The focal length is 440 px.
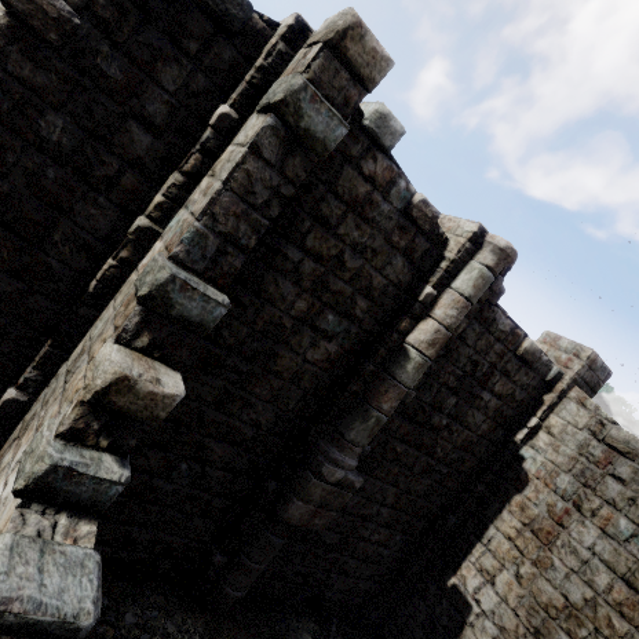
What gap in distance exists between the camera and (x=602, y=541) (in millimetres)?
8433

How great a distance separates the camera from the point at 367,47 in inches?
193

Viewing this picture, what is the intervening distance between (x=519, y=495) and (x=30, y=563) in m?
9.57

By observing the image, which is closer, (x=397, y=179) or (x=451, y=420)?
(x=397, y=179)

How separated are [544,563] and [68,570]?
8940 mm

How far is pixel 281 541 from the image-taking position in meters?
7.85

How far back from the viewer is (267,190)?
4.98 m

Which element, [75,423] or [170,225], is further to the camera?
[170,225]

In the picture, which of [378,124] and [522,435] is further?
[522,435]

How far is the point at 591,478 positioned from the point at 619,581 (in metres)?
1.86

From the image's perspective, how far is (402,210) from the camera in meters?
7.15

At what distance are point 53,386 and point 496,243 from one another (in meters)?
6.96

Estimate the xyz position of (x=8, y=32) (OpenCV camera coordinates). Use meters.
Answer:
(-3.13, -2.90, 4.42)

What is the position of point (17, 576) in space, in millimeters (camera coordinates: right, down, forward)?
(-2233, 1895, 3180)

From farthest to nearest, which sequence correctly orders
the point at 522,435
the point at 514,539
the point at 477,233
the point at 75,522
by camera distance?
the point at 522,435
the point at 514,539
the point at 477,233
the point at 75,522

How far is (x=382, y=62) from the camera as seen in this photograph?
505cm

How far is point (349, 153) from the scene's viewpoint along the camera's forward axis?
21.1ft

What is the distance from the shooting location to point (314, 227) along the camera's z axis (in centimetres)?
661

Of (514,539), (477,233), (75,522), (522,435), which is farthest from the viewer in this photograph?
(522,435)

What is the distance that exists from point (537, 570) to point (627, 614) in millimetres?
1536

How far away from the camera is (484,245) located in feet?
25.3

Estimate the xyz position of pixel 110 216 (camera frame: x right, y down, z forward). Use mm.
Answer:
(-2569, -1267, 5390)

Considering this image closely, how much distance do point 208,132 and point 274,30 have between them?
154cm
